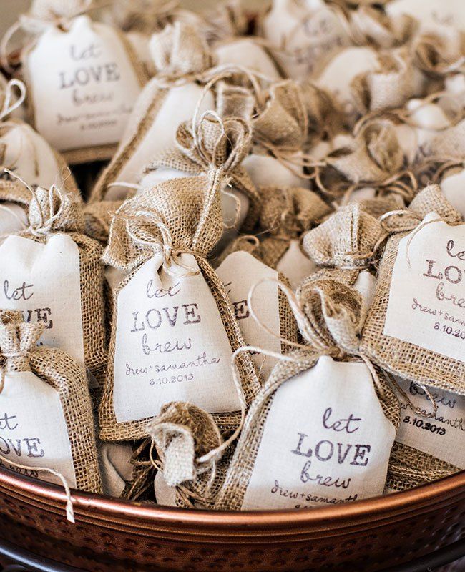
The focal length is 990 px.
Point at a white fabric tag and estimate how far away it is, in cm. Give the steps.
Location: (169, 344)
Edge pixels: (159, 257), (175, 400)
Apparent span = sqrt((175 - 159)**2 + (400 - 257)**2) = 144 px
Real span ~ 6.0 cm
Distance from the camera = focal length * real span / apparent span = 990 * 6.0 / 144 = 41.2 cm
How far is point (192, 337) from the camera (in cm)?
41.0
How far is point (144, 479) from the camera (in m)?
0.424
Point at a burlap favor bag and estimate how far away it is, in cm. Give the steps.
Location: (172, 307)
Edge pixels: (142, 436), (219, 142)
Apparent span = sqrt((219 - 142)**2 + (436 - 142)**2) = 304 px
Real span ~ 12.8 cm
Distance from the camera = focal length * real span / apparent span = 990 * 12.8 / 304 = 41.7 cm
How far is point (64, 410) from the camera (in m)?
0.400
